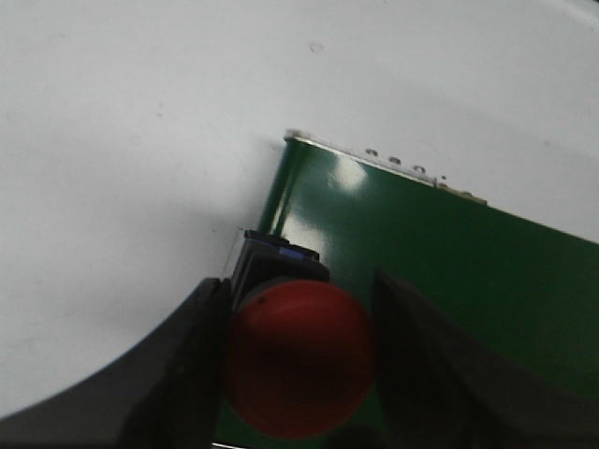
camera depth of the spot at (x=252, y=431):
0.220 metres
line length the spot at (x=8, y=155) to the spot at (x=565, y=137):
0.364 metres
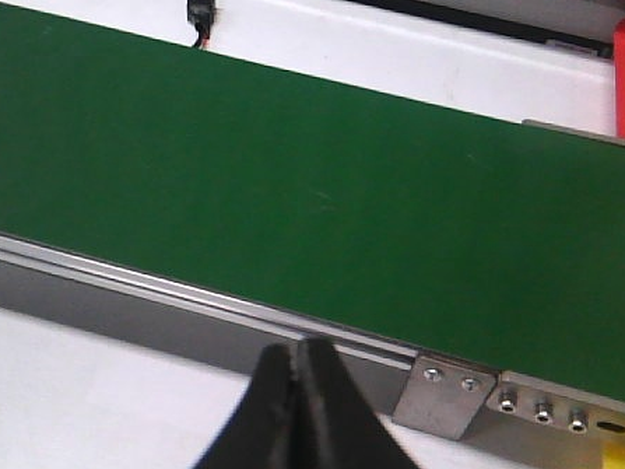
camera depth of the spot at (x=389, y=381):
0.312 metres
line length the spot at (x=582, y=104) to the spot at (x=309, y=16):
0.209 metres
